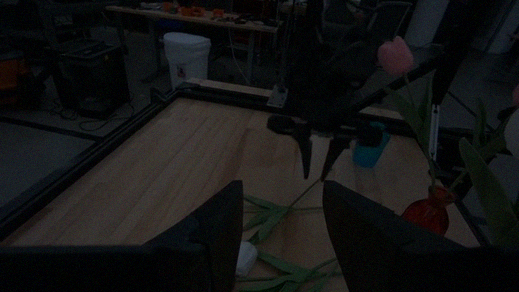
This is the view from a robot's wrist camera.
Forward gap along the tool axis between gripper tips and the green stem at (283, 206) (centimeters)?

31.1

